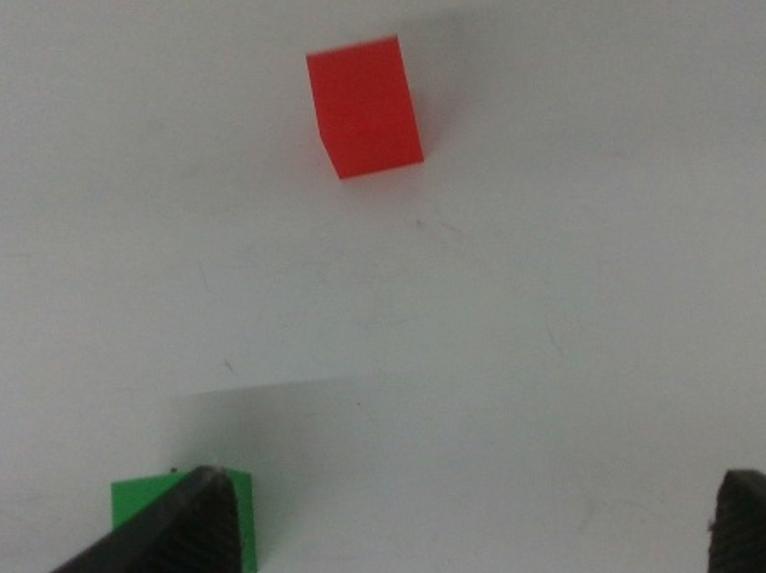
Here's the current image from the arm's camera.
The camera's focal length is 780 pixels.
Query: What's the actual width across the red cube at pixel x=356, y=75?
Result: 4.8 cm
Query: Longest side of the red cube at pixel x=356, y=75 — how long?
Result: 6.8 cm
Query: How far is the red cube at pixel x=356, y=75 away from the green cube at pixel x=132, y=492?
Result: 23.0 cm
